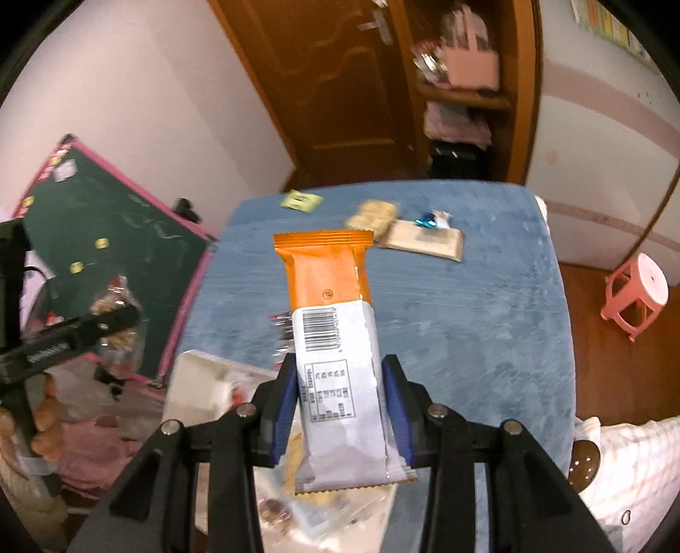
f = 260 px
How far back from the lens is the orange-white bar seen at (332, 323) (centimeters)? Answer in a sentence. From the lens, the orange-white bar seen at (332, 323) is about 10.5 cm away.
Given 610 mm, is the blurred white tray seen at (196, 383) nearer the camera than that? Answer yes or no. yes
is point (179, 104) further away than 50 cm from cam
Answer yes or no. yes
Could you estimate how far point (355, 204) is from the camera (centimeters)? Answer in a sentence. The z-distance from the camera to point (355, 204) is 47.9 cm.
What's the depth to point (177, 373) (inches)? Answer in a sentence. Along the camera's viewing axis, point (177, 373) is 12.2 in out.
